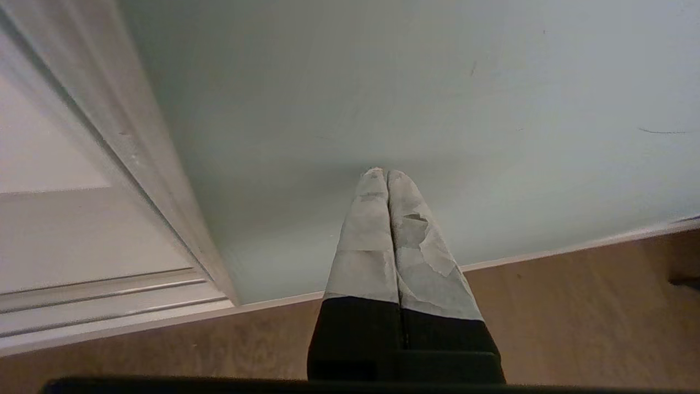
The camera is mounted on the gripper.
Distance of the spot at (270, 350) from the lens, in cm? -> 82.7 centimetres.
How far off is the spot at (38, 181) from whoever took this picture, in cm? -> It's roughly 30.2 centimetres from the lens.
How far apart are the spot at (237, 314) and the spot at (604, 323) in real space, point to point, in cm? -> About 112.5 centimetres apart.
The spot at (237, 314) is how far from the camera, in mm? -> Around 815 millimetres.
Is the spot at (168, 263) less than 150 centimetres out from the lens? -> Yes.
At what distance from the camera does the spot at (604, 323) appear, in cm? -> The depth is 111.1 centimetres.
